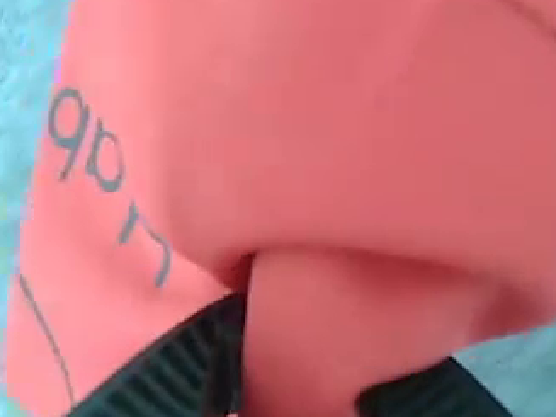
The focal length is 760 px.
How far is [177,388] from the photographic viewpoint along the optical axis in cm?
10.7

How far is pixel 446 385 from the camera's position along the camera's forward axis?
10.7 cm

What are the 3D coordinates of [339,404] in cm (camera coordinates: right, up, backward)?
(0.9, -2.9, -11.3)

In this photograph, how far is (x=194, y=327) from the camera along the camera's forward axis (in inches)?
4.76

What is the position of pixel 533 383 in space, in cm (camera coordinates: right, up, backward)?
(6.9, -4.8, -20.4)

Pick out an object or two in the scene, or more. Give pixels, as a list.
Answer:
- red shirt (437, 39)

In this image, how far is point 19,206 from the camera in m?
0.219

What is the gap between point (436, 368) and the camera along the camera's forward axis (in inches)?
4.37

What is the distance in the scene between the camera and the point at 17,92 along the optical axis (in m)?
0.211

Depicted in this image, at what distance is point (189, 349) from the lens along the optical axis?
0.116m

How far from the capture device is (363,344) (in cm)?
11.0
